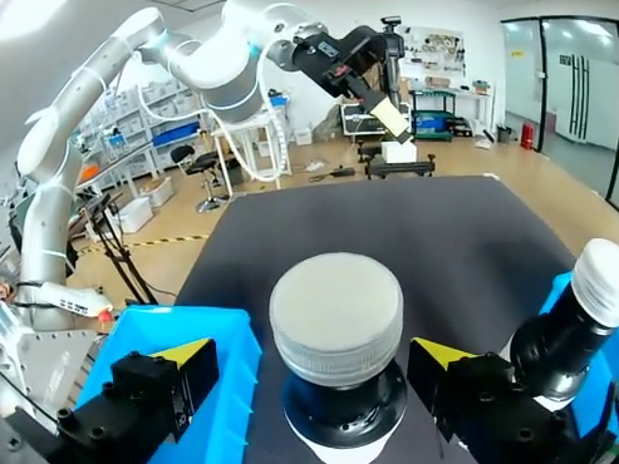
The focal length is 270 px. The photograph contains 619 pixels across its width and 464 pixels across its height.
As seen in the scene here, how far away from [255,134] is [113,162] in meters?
1.82

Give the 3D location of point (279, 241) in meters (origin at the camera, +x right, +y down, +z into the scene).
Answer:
(-0.052, 0.016, 0.454)

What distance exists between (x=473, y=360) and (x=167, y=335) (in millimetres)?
308

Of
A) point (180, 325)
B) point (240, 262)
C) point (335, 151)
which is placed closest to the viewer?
point (180, 325)

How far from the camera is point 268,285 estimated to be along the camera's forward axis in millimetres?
368

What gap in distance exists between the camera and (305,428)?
92 millimetres

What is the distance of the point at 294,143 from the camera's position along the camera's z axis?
3988 millimetres

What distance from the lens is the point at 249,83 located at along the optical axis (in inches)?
14.91

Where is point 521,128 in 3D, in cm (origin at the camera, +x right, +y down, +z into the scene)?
(361.3, -190.3, 325.0)

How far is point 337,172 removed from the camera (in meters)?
2.76

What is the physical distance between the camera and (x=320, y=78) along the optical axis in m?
0.30

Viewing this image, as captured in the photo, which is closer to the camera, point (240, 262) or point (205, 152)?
point (240, 262)

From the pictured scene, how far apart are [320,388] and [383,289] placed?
0.119 ft

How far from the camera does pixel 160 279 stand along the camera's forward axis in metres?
1.69

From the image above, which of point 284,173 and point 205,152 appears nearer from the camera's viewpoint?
point 284,173

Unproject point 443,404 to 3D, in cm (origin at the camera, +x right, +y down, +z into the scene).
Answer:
(4.4, 5.6, 6.5)

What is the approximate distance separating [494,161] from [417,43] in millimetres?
2282

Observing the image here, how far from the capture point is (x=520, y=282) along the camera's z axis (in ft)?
0.93

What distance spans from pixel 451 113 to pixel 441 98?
0.942ft

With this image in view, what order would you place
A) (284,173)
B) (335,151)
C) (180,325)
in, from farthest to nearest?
1. (335,151)
2. (284,173)
3. (180,325)

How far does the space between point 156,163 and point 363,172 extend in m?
3.31

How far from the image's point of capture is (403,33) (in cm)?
311.3

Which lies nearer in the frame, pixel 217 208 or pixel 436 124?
pixel 217 208
